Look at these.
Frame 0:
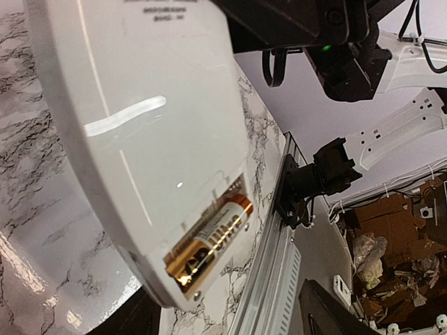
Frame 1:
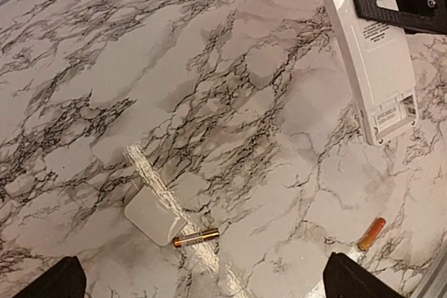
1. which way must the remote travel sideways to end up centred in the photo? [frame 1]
left
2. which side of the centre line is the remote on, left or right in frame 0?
left
